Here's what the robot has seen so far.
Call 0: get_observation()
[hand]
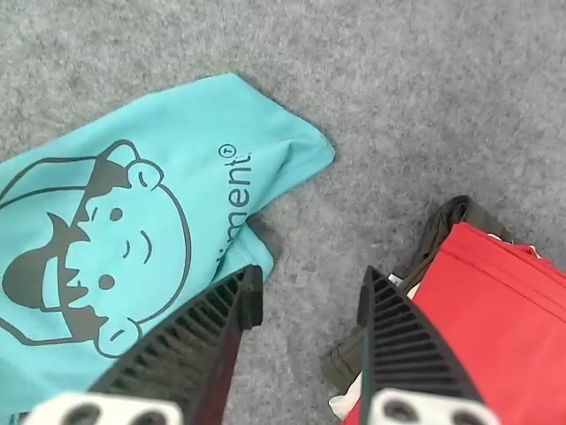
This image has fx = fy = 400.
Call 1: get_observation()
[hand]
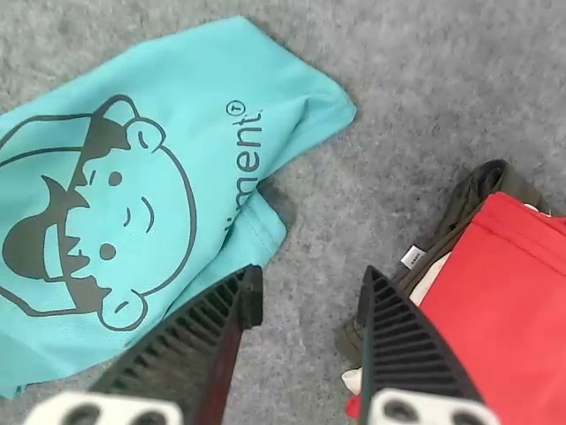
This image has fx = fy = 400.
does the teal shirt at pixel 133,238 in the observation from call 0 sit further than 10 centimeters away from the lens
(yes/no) Yes
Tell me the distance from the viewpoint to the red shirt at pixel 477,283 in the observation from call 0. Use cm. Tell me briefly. 22.8 centimeters, roughly.
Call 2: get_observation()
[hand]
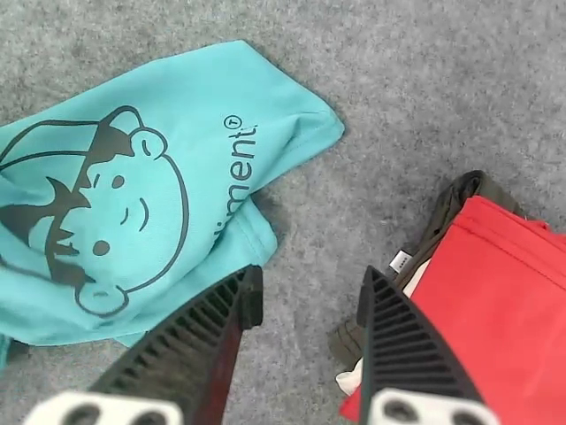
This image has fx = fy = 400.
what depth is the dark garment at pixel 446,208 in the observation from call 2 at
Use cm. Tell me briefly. Close to 27.2 centimeters.
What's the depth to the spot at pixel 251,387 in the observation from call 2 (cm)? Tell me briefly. I'd say 28.2 centimeters.
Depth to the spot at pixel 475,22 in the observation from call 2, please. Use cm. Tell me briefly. About 28.6 centimeters.
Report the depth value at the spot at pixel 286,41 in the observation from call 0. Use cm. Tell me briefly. It's about 28.3 centimeters away.
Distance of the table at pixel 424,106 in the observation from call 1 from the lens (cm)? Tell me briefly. About 26.1 centimeters.
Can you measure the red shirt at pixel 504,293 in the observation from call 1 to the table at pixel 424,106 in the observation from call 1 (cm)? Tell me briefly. ~12.5 centimeters
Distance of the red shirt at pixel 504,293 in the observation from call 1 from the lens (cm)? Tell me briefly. Maybe 21.0 centimeters.
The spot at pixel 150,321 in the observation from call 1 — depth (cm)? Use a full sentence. The spot at pixel 150,321 in the observation from call 1 sits about 25.1 centimeters away.
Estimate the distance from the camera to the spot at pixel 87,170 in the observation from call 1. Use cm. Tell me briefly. It's 24.3 centimeters away.
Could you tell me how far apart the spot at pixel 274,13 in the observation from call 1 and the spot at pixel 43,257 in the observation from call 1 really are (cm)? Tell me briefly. I'd say 20.7 centimeters.
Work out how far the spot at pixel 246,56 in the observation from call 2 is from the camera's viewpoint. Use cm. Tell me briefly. Around 26.0 centimeters.
